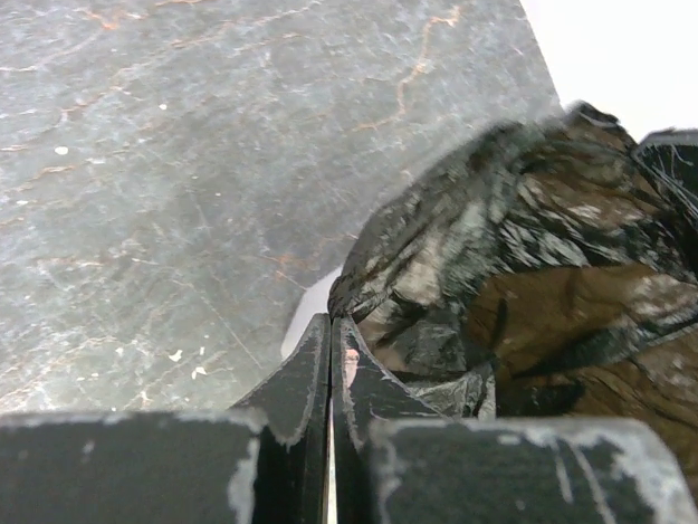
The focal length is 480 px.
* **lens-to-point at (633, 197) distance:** 0.256 meters.
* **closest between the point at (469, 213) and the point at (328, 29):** The point at (469, 213).
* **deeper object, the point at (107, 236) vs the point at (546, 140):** The point at (107, 236).
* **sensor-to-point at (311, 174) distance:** 0.505 meters.
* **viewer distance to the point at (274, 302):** 0.464 meters.
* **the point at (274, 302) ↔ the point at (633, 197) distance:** 0.313 meters.
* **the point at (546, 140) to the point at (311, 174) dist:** 0.303 meters.
